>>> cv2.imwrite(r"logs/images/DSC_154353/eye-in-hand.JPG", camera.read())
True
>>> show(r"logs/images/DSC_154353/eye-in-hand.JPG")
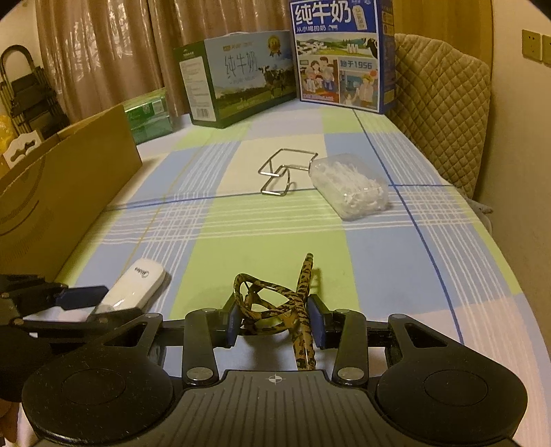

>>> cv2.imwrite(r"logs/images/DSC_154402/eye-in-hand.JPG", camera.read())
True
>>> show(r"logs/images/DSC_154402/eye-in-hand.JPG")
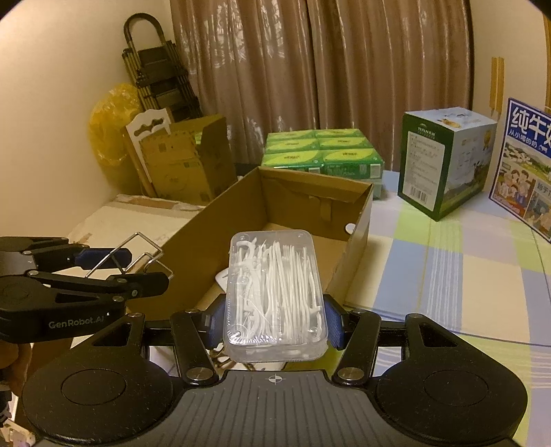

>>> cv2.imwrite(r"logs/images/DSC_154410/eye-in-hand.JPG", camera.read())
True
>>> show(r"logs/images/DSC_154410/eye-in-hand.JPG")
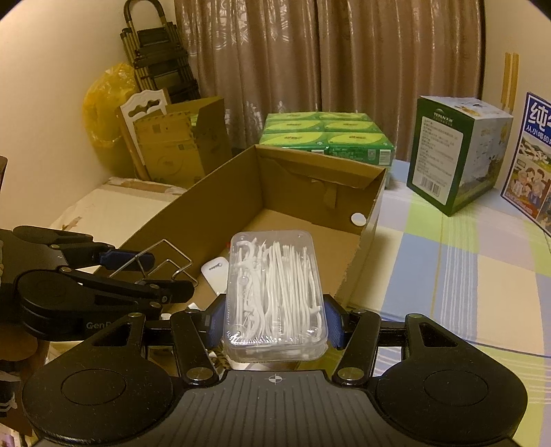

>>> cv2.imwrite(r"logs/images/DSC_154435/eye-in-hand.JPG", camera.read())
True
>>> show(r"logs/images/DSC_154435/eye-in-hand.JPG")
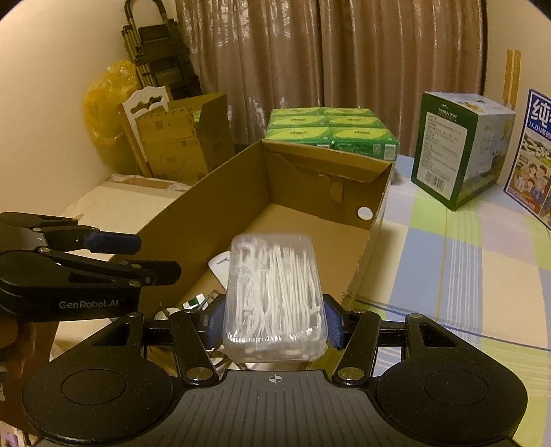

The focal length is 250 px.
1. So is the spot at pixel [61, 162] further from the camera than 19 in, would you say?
yes
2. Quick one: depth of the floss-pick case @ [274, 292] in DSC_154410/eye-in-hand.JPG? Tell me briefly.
Looks like 5.2 in.
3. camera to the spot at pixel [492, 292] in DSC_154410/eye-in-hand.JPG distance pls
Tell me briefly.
About 11.2 in.
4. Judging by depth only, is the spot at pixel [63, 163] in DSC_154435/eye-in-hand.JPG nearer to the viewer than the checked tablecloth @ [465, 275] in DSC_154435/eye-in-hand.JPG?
no
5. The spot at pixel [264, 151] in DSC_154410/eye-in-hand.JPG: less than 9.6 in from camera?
no
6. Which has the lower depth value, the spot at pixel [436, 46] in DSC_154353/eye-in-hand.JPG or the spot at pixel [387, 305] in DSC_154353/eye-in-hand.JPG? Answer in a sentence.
It looks like the spot at pixel [387, 305] in DSC_154353/eye-in-hand.JPG is nearer.
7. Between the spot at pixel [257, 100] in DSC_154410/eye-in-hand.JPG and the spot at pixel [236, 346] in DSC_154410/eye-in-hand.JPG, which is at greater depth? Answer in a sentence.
The spot at pixel [257, 100] in DSC_154410/eye-in-hand.JPG lies farther out.
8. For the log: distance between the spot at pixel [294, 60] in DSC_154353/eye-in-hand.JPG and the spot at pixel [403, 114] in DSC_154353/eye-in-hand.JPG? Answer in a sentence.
The distance is about 12.7 in.
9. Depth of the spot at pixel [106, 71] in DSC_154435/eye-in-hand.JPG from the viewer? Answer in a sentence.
The depth is 38.5 in.
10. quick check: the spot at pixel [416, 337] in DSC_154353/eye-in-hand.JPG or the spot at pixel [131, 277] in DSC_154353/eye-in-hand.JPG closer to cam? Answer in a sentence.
I'd say the spot at pixel [416, 337] in DSC_154353/eye-in-hand.JPG.
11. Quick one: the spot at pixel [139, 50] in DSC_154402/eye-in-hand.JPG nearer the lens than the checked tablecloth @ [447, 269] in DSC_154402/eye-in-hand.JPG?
no
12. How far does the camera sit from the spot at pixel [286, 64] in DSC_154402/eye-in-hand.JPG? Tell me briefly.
Roughly 50.1 in.
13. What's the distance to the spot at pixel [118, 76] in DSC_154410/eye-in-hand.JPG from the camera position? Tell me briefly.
Roughly 40.1 in.
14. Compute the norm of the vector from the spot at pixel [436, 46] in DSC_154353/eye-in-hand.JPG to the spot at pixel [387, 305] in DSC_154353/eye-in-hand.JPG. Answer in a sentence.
That's roughly 27.7 in.
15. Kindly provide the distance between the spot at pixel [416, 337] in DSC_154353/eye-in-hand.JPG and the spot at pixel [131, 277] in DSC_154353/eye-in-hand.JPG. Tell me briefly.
9.0 in or so.
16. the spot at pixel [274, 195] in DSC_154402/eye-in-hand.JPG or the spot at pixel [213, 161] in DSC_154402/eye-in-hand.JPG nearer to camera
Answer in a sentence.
Pretty sure it's the spot at pixel [274, 195] in DSC_154402/eye-in-hand.JPG.
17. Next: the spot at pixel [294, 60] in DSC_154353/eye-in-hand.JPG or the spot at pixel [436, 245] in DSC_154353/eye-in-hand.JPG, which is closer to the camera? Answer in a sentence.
The spot at pixel [436, 245] in DSC_154353/eye-in-hand.JPG is in front.
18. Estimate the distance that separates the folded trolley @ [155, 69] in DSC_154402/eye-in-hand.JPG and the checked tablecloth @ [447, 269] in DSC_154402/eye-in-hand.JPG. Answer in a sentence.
The distance is about 76.2 in.
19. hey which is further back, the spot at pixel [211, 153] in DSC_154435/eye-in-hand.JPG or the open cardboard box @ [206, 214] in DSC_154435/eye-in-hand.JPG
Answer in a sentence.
My answer is the spot at pixel [211, 153] in DSC_154435/eye-in-hand.JPG.
